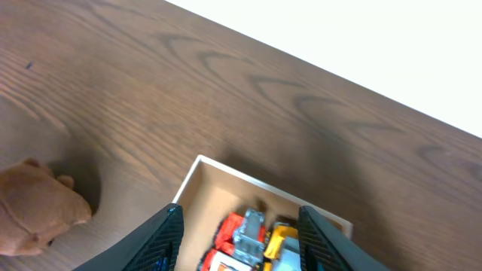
lens-to-brown plush toy distance - 26.6 centimeters
left or right from the gripper to the brown plush toy - left
